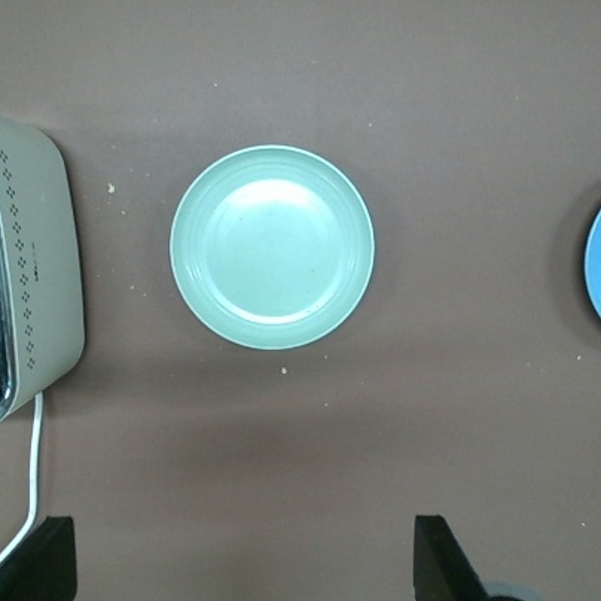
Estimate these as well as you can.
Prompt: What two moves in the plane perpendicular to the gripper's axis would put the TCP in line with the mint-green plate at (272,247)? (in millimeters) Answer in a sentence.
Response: In the gripper's own frame, pointing the fingers straight at the mint-green plate at (272,247) calls for a shift of 1 millimeter left and 89 millimeters up.

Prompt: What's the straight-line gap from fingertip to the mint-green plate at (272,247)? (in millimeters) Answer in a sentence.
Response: Right now, the mint-green plate at (272,247) is 436 millimeters from the gripper tips.

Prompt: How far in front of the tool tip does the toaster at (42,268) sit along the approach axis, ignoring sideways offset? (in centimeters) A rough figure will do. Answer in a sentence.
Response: Projected onto the approach axis, the distance from the fingertips to the toaster at (42,268) comes to 32 centimeters.

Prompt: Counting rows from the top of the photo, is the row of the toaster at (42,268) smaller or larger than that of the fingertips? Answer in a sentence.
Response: The row number is smaller for the toaster at (42,268).

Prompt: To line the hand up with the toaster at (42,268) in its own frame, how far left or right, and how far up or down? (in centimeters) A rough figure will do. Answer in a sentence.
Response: The in-plane displacement from the gripper axis to the toaster at (42,268) amounts to 19 centimeters left and 7 centimeters up.

